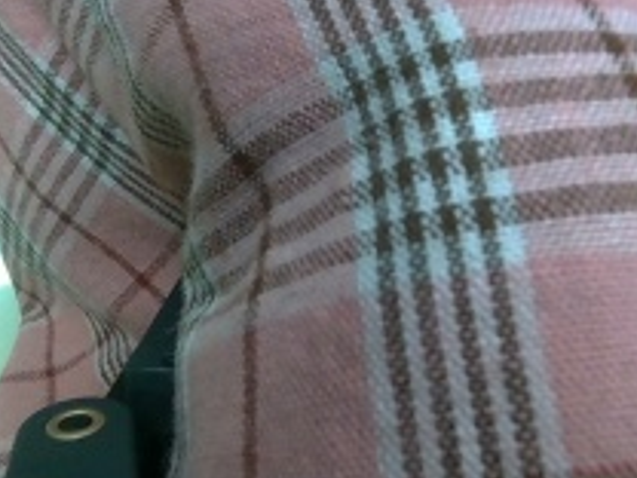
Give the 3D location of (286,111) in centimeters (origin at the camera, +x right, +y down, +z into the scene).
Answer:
(-0.3, -1.2, 6.2)

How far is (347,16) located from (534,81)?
1.7 centimetres

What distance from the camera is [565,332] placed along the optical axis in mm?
49

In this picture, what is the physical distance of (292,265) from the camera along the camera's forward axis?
0.198 ft

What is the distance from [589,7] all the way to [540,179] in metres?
0.02

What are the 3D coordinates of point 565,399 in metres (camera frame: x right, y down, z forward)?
(0.018, 0.012, 0.048)

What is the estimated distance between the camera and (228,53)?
0.06 meters

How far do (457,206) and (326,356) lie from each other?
1.7 centimetres

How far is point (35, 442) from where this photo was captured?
7.2 centimetres

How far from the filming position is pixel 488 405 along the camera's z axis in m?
0.05

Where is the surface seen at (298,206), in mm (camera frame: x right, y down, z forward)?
(-2, -3, 61)

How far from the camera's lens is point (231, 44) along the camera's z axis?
6.4 centimetres

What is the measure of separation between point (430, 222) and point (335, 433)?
19 millimetres

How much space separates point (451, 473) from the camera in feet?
0.16

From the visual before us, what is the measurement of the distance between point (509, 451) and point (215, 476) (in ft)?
0.09

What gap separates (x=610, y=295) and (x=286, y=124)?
0.104 feet

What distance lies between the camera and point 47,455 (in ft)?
0.23

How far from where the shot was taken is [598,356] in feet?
0.16
